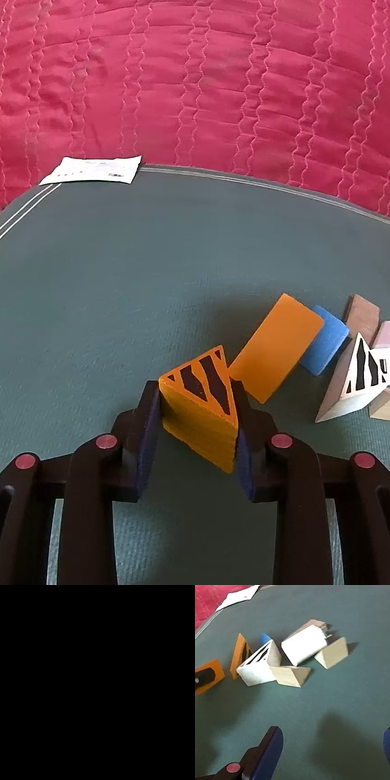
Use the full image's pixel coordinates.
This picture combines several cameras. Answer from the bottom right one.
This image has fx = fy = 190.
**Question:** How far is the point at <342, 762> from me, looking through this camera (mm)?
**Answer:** Depth: 133 millimetres.

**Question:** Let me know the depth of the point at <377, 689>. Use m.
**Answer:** It's 0.163 metres away.

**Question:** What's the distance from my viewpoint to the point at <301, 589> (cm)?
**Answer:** It's about 41.3 centimetres away.

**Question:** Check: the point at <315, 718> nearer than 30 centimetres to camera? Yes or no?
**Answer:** yes

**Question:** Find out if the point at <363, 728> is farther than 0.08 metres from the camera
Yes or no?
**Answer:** yes

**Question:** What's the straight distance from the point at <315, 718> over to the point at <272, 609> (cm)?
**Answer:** Just about 28.9 centimetres.

